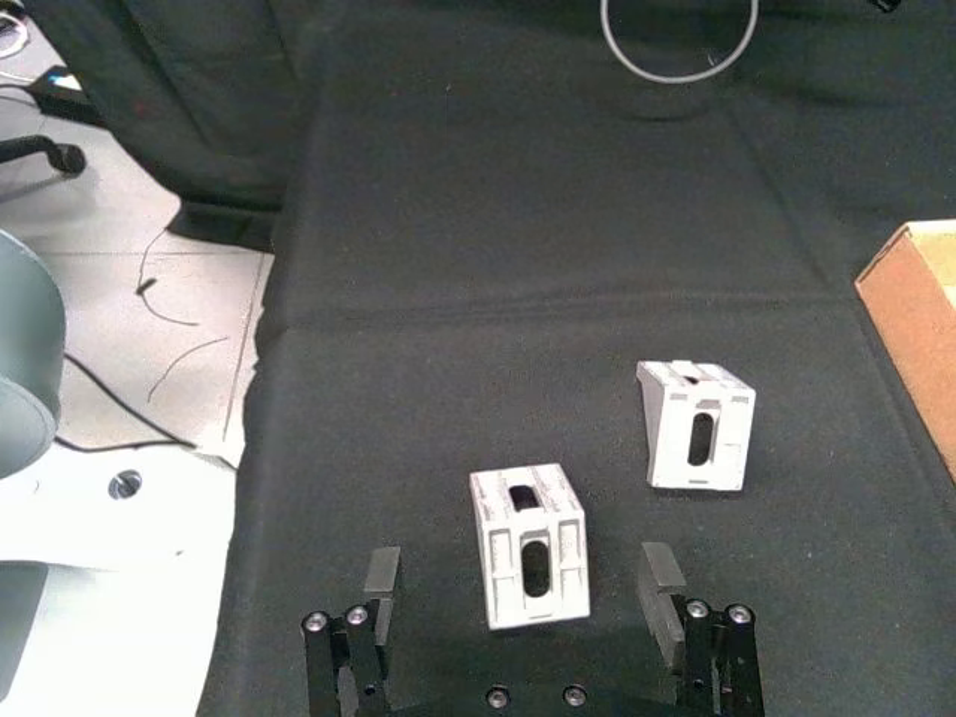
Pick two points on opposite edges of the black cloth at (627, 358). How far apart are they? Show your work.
Actual span ~ 27.6 cm
Opposite edges: (260, 358), (886, 358)
Span in pixels = 886 - 260 = 626 px
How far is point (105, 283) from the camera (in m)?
1.104
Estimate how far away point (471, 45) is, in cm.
36.8
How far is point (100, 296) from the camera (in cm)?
108.7
